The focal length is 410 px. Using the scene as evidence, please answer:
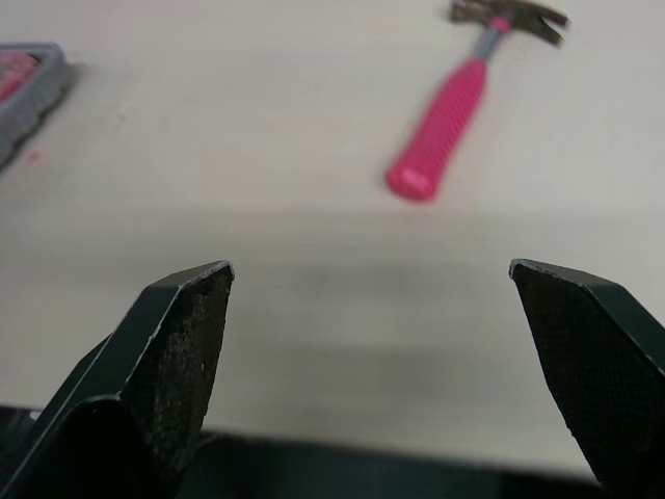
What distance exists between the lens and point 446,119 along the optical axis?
0.193 metres

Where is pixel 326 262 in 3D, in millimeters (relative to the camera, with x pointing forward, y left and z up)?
(155, 2, -4)

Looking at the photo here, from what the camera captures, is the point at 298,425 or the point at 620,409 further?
the point at 298,425

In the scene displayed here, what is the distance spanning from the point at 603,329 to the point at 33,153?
0.838 ft

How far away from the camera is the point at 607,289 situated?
7.2 centimetres

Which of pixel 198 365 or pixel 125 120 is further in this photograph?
pixel 125 120

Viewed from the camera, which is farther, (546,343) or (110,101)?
(110,101)

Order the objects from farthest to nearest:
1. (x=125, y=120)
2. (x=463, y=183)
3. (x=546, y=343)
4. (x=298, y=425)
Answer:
1. (x=125, y=120)
2. (x=463, y=183)
3. (x=298, y=425)
4. (x=546, y=343)

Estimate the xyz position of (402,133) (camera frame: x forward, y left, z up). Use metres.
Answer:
(0.200, -0.036, 0.058)

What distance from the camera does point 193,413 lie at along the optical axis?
7.3 cm

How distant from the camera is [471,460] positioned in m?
0.097

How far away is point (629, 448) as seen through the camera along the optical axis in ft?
0.202

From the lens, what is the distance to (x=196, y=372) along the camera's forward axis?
75 millimetres

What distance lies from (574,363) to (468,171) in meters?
0.124

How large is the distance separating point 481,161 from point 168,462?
17.2 centimetres

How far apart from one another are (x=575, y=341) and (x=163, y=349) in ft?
0.239

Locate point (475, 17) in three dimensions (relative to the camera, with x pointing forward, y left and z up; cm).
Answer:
(25.9, -9.4, 15.2)

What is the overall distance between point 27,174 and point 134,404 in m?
0.200

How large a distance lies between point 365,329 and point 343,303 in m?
0.014

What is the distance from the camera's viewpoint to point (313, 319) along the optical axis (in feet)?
0.449

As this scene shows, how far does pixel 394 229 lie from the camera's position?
0.541 feet

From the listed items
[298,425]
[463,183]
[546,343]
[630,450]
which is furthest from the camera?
[463,183]

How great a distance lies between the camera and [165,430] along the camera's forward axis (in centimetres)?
6.3
